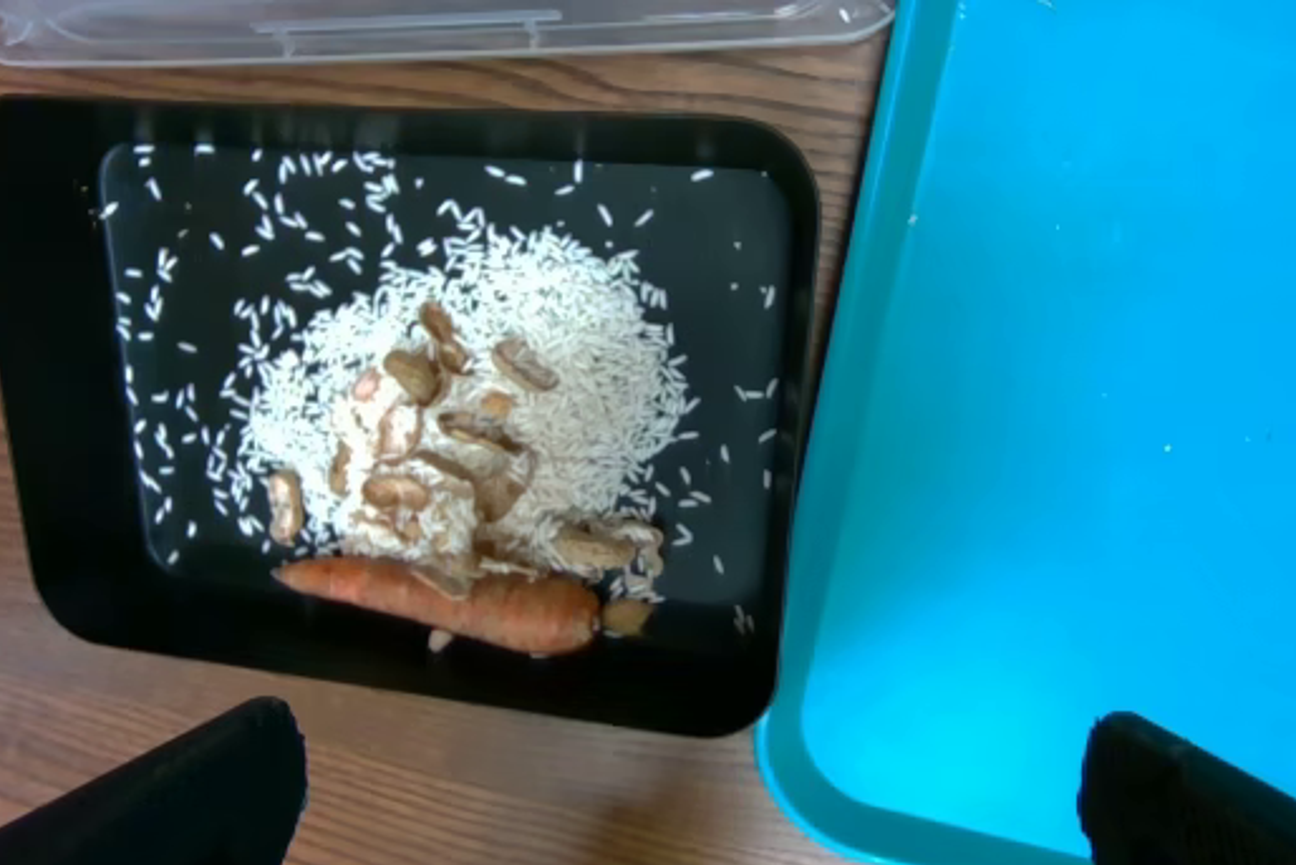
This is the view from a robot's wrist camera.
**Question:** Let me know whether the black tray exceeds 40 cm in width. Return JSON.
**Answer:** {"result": false}

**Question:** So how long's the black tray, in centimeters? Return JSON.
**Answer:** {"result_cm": 27.2}

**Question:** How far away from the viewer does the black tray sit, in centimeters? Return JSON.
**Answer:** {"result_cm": 29.2}

